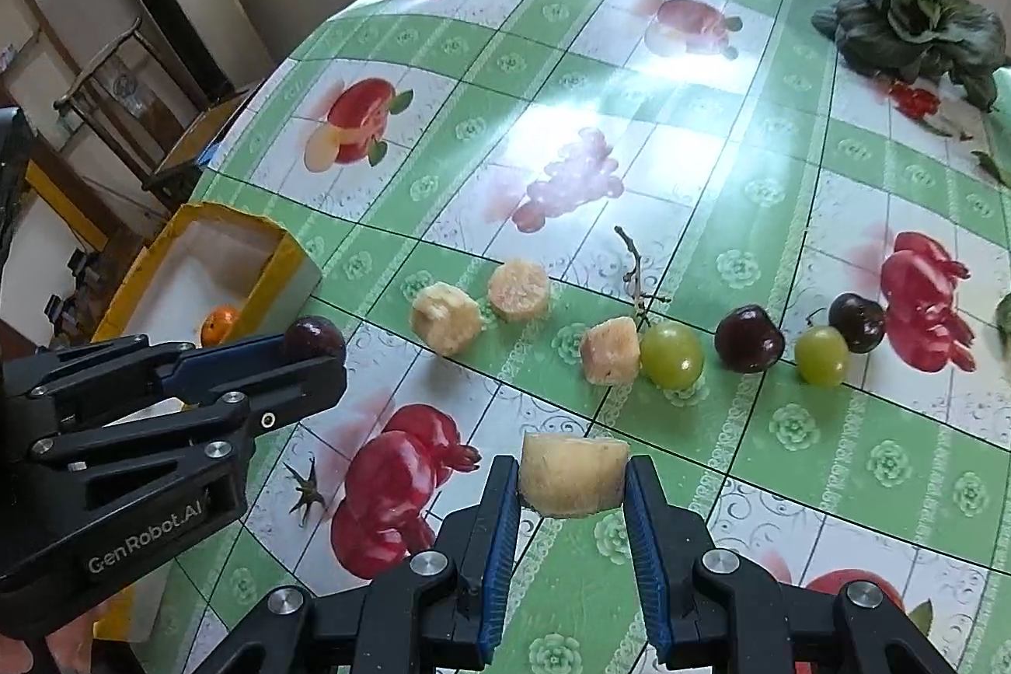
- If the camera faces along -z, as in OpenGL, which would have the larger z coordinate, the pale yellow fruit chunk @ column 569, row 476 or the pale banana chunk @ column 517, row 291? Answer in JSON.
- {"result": "the pale yellow fruit chunk"}
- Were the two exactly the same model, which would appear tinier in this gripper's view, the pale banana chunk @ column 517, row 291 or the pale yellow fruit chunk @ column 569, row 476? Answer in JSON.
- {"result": "the pale banana chunk"}
